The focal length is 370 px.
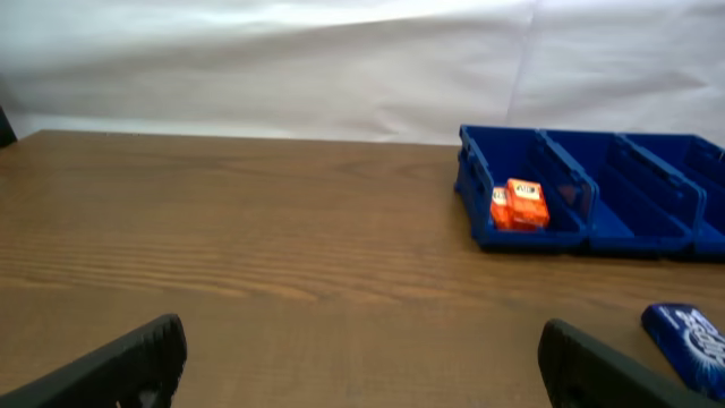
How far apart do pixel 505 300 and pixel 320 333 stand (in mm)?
166

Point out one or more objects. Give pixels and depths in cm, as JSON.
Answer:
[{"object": "creased white backdrop", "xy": [283, 57], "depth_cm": 52.1}]

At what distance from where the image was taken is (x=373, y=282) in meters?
0.340

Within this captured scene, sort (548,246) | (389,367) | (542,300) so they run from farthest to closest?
(548,246), (542,300), (389,367)

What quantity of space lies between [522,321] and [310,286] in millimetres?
185

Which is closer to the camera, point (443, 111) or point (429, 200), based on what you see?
point (429, 200)

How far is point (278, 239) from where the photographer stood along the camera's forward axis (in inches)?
15.28

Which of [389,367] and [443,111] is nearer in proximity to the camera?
[389,367]

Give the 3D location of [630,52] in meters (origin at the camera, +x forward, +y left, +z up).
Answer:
(0.501, -0.381, 0.210)

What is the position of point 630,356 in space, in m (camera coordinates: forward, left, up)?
(0.280, -0.213, -0.117)

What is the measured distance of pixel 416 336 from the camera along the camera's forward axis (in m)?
0.292

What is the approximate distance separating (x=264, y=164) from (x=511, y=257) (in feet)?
1.149

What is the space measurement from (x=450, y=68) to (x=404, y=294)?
34.5 cm

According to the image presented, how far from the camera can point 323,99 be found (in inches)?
21.76

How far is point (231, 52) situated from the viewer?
521 millimetres

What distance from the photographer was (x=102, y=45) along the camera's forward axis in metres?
0.527

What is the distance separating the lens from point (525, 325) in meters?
0.302

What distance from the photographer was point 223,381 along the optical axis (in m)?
0.255
